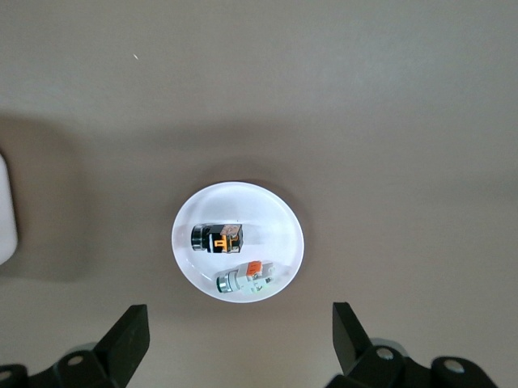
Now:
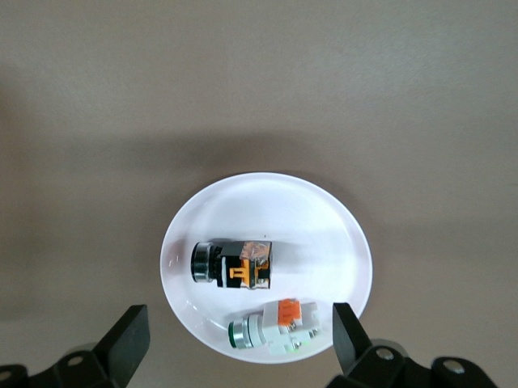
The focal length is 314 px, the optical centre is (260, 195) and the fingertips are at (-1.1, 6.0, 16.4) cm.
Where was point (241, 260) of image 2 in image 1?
[221, 235]
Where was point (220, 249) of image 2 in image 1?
[209, 229]
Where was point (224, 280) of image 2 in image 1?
[211, 248]
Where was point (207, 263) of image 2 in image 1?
[201, 238]
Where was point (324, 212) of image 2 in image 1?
[275, 206]
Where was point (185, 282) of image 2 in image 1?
[188, 251]
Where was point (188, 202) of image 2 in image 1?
[188, 201]
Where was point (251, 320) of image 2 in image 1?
[230, 274]
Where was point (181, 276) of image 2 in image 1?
[185, 247]
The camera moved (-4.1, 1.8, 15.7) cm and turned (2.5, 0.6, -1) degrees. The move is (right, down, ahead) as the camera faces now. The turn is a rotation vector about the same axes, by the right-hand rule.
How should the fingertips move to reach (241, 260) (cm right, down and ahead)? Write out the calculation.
Same point in image 1: (221, 235)
Lens distortion: small
Without the rotation = (221, 235) rotated by (-2.5, -0.6, 1) degrees = (217, 248)
Shift in x = 217 - 241 = -24 px
Pixels from centre = 217 - 260 = -43 px
Depth = (focal length * move right - pixels from centre * move ahead) / shift = (314 * (-4.1) - (-43) * 15.7) / (-24) = (-1287.4 - (-675.1)) / (-24) = -612.3 / (-24) = 25.5 cm
Right of the camera = (x - centre x) * depth / focal length = (241 - 260) * 25.5 / 314 = -1.5 cm
Down from the camera = (y - centre y) * depth / focal length = (260 - 195) * 25.5 / 314 = 5.3 cm
Offset = (right, down, depth) - fingertips = (-1.5, 5.3, 25.5) - (-1.1, 6.0, 16.4) = (-0.4, -0.7, 9.1) cm
Between the fingers? no
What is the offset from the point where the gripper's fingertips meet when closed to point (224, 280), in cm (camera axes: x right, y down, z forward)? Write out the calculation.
Same point in image 1: (211, 248)
Lens distortion: small
Without the rotation = (211, 248) rotated by (-2.5, -0.6, 1) degrees = (206, 261)
Shift in y = 261 - 280 = -19 px
Pixels from centre = 261 - 195 = 66 px
Depth = (focal length * move down - pixels from centre * move ahead) / shift = (314 * 1.8 - 66 * 15.7) / (-19) = (565.2 - 1036.2) / (-19) = -471 / (-19) = 24.8 cm
Right of the camera = (x - centre x) * depth / focal length = (224 - 260) * 24.8 / 314 = -2.8 cm
Down from the camera = (y - centre y) * depth / focal length = (280 - 195) * 24.8 / 314 = 6.7 cm
Offset = (right, down, depth) - fingertips = (-2.8, 6.7, 24.8) - (-1.1, 6.0, 16.4) = (-1.7, 0.7, 8.4) cm
Between the fingers? no
